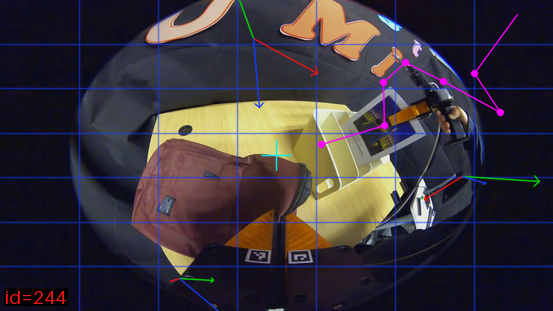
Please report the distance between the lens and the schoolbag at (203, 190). ~0.290 m
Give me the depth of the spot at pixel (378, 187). ~0.541 m
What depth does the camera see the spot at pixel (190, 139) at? ~0.425 m
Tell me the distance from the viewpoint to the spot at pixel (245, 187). ~0.316 m
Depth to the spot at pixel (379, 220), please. ~0.439 m
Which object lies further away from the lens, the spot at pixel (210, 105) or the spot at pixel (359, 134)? the spot at pixel (210, 105)
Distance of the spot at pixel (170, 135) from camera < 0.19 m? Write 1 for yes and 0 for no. 0
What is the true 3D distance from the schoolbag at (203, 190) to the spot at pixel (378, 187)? ~0.734 m
